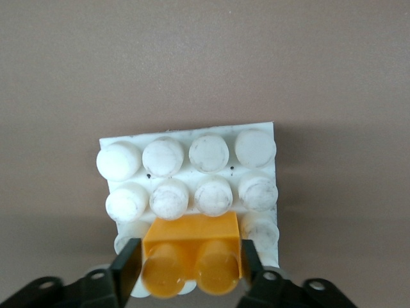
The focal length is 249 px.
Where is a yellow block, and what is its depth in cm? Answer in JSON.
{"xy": [192, 250], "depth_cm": 15.6}
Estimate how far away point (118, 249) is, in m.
0.187
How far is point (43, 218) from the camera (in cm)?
20.4
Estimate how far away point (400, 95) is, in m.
0.181
